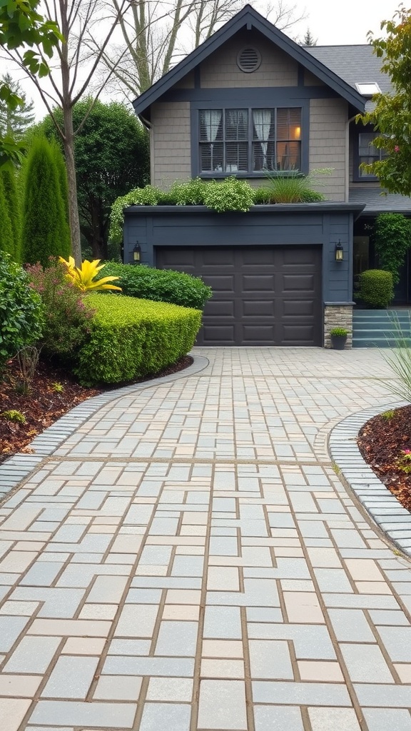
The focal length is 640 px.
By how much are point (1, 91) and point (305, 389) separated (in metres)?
5.88

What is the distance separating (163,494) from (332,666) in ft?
7.12

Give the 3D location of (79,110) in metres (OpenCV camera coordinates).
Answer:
(-4.07, -8.25, 20.70)

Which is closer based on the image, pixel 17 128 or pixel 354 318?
pixel 354 318

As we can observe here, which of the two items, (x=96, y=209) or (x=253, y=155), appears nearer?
(x=253, y=155)

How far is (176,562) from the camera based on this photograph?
3385 millimetres

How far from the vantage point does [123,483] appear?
184 inches

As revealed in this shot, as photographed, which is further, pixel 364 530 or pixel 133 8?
pixel 133 8

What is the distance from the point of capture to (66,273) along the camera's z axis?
33.8 feet

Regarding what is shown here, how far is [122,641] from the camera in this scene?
2.63 metres

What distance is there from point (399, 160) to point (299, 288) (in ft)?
30.7

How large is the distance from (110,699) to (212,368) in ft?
29.5

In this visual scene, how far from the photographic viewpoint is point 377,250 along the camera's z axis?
1808 centimetres

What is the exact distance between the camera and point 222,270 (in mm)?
15359

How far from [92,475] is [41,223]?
9.01 metres

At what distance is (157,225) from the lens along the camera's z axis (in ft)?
49.4

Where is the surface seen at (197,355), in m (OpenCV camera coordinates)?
(-0.17, -0.20, 13.27)

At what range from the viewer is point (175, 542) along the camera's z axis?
3648 mm

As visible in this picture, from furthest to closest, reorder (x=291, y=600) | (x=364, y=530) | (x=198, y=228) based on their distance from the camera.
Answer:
(x=198, y=228) > (x=364, y=530) > (x=291, y=600)

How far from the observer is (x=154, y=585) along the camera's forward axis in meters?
3.12

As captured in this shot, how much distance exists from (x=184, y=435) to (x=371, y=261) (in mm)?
14879

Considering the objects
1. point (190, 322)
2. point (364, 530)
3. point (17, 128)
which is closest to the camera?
point (364, 530)

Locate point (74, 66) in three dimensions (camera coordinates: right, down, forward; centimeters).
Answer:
(-284, -648, 1388)
